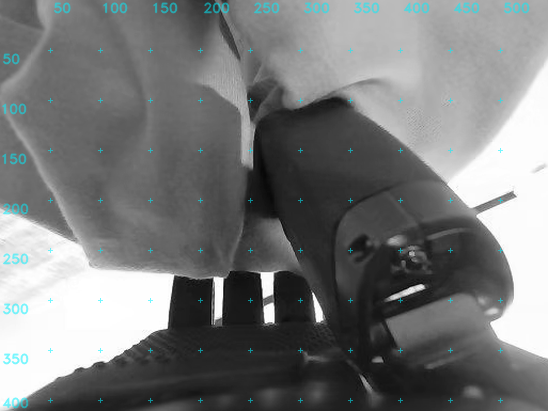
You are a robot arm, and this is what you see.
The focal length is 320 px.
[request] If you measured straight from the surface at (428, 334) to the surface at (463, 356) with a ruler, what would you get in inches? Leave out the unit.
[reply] 0.2
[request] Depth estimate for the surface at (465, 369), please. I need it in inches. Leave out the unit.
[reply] 1.9
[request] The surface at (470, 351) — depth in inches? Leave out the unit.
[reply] 1.9
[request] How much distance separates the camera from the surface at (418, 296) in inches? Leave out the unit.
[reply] 2.0
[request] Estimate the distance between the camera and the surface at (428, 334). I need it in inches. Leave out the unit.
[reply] 1.9
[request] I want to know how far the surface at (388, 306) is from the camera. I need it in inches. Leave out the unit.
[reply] 2.0
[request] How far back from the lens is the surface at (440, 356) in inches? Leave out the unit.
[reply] 1.9
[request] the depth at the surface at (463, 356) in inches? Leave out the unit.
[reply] 1.9
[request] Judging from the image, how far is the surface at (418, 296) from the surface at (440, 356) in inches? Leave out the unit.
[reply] 0.3
